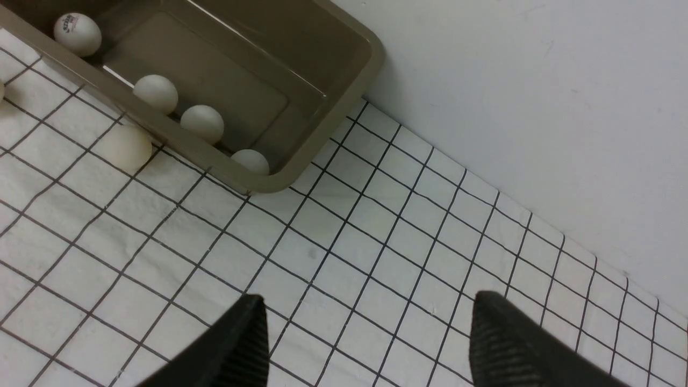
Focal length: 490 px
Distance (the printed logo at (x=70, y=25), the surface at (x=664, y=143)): 0.566 m.
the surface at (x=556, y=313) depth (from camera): 0.561 m.
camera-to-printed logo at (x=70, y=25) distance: 0.457 m.
